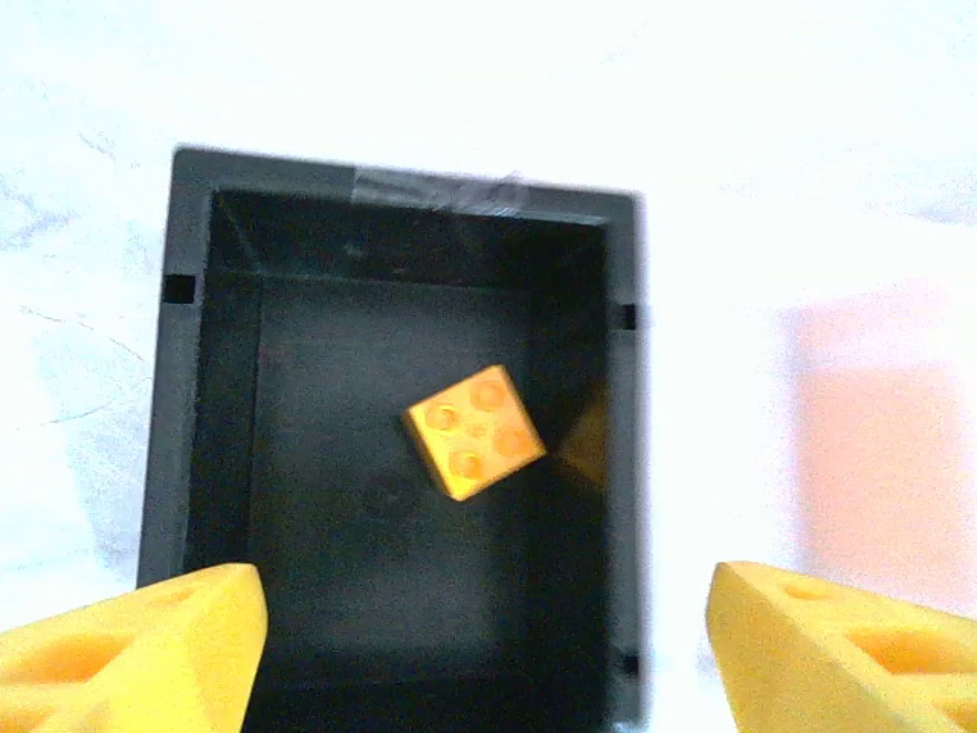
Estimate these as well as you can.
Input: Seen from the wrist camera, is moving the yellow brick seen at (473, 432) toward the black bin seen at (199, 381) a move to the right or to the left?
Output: left
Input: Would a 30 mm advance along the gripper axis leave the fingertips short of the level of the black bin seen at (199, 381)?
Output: yes
